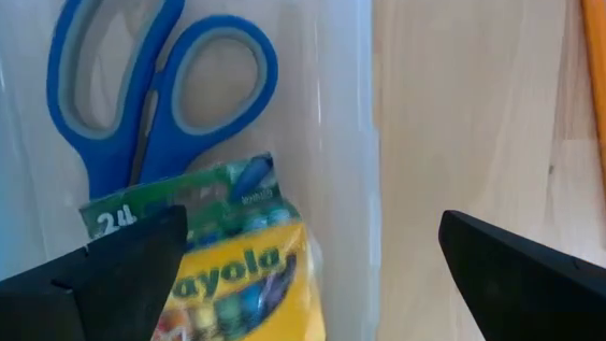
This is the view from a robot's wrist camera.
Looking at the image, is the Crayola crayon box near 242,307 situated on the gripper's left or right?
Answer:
left
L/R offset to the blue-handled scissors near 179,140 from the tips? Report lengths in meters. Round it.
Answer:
left 0.05
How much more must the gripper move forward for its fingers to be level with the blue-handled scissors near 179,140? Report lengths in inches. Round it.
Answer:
1
